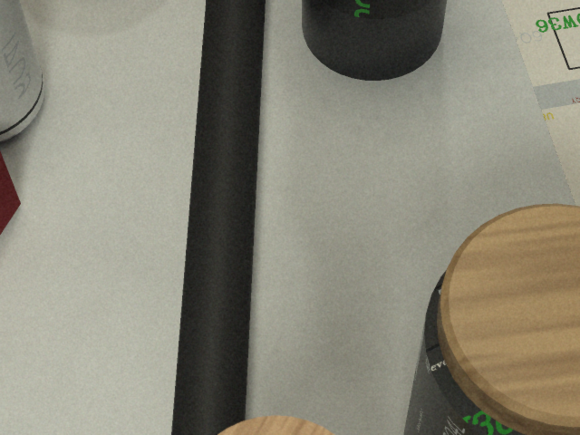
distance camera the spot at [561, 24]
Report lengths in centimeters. The spot at [561, 24] sits about 52.7 centimeters away.
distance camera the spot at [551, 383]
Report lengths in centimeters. The spot at [551, 383] sits about 31.6 centimeters away.
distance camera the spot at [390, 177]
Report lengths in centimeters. The spot at [390, 177] sits about 49.0 centimeters away.
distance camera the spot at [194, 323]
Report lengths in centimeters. The spot at [194, 323] sits about 43.3 centimeters away.
